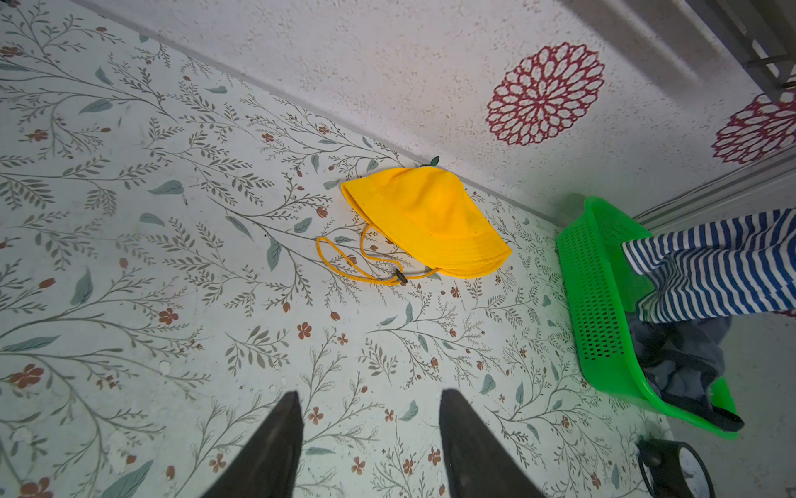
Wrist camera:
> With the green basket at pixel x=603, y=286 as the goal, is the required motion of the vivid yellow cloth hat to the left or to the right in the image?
right
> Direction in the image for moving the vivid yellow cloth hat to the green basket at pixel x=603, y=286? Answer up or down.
down
